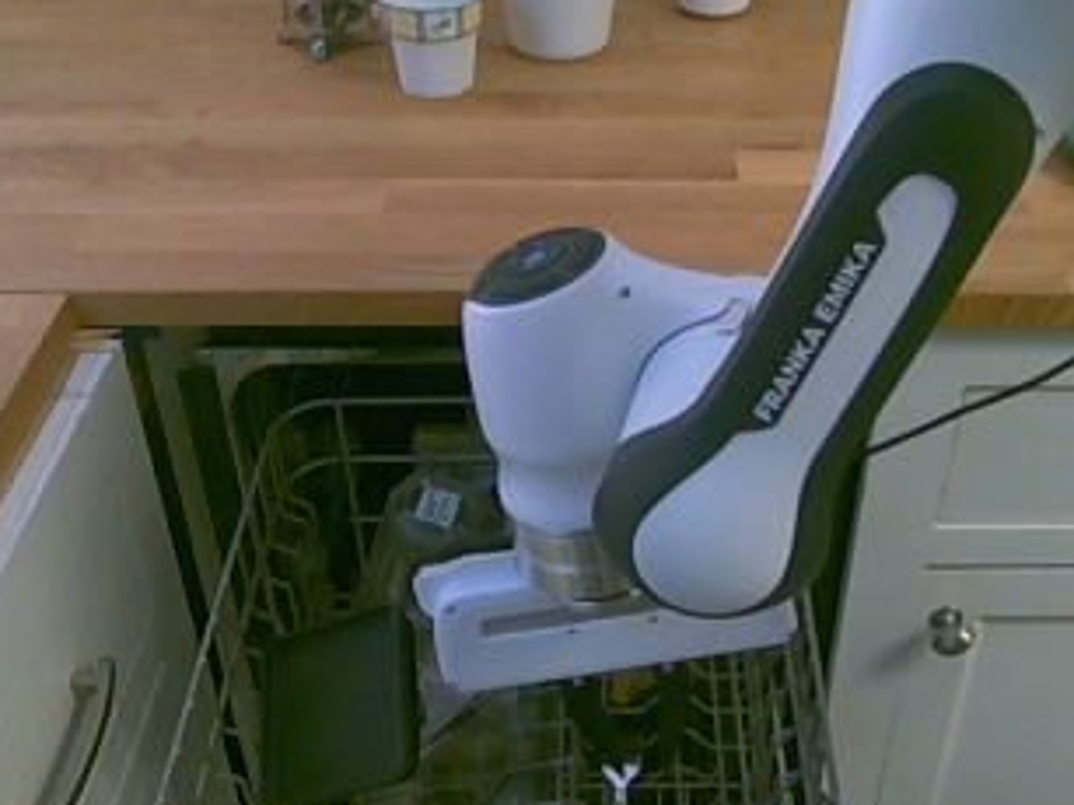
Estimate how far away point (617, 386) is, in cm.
65.4
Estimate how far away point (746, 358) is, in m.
0.54
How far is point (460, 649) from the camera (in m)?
0.76
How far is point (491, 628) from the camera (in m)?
0.76
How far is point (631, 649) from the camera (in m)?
0.77
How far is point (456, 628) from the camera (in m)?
0.76
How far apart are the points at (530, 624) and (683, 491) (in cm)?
22.4
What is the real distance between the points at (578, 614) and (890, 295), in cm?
30.3
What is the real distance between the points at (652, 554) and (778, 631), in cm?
20.6
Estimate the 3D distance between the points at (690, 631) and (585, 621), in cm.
5.8
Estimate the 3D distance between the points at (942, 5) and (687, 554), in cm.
23.0
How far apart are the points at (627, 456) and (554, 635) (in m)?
0.21
